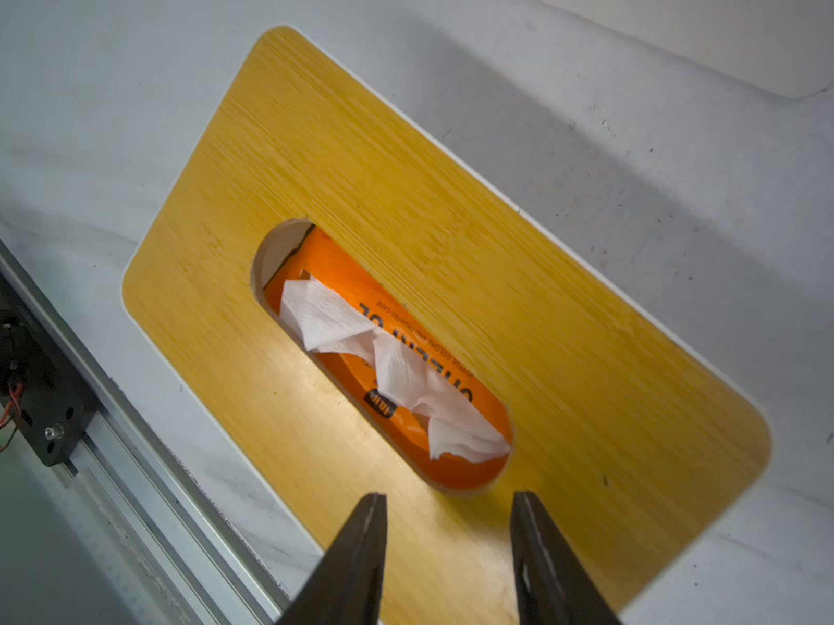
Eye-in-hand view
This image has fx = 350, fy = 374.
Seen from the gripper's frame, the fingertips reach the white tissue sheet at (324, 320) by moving 5 cm to the left, 3 cm up and 5 cm forward.
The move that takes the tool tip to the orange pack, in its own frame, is 5 cm to the left, 4 cm up and 6 cm forward.
